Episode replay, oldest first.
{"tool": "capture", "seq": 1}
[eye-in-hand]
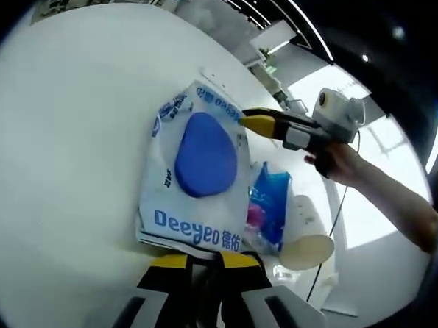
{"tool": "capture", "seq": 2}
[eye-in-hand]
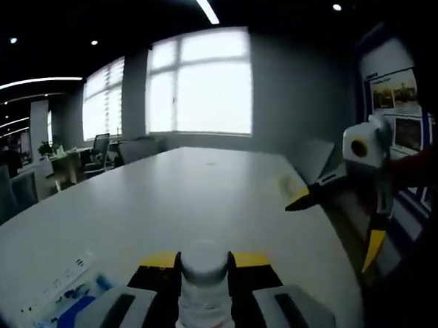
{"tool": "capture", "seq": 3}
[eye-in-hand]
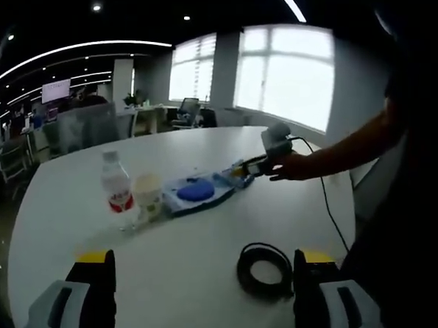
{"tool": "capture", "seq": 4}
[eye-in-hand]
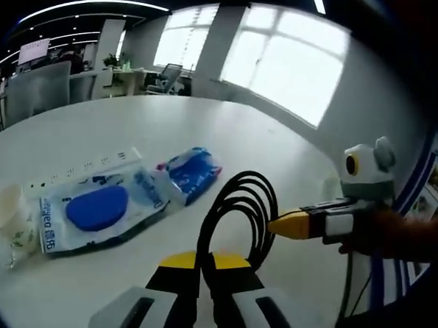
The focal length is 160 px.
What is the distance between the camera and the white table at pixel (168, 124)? about 51 centimeters
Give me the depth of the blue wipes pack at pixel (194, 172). about 29 centimeters
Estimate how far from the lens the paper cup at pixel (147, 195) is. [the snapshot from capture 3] about 29 centimeters
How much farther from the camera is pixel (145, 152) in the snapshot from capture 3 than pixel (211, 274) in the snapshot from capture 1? 59 centimeters
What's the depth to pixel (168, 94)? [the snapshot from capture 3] about 430 centimeters
